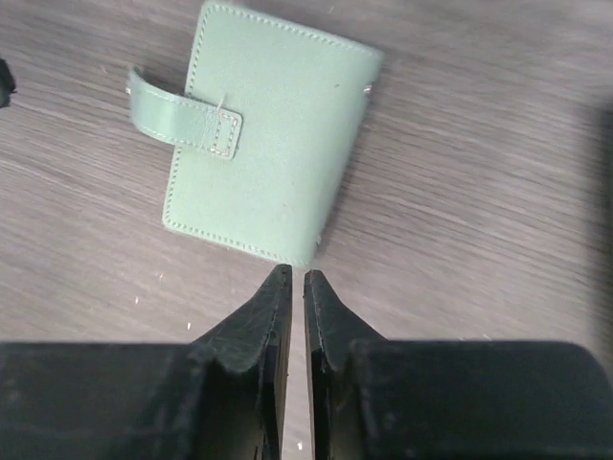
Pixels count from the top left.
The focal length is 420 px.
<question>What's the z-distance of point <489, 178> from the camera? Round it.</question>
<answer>19 cm</answer>
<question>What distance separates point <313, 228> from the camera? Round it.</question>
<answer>20 cm</answer>
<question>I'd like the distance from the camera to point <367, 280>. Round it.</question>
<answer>21 cm</answer>
